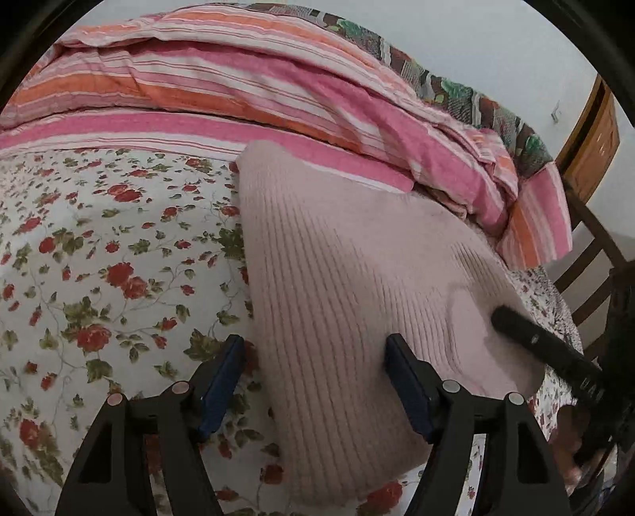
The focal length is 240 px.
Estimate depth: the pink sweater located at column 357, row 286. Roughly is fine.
13 centimetres
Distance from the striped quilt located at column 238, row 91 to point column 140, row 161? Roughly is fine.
16 centimetres
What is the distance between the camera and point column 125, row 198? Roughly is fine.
16 centimetres
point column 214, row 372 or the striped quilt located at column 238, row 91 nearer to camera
Point column 214, row 372
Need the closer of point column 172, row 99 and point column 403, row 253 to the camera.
Point column 403, row 253
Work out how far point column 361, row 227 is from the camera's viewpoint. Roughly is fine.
18 centimetres
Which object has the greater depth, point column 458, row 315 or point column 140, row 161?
Point column 140, row 161
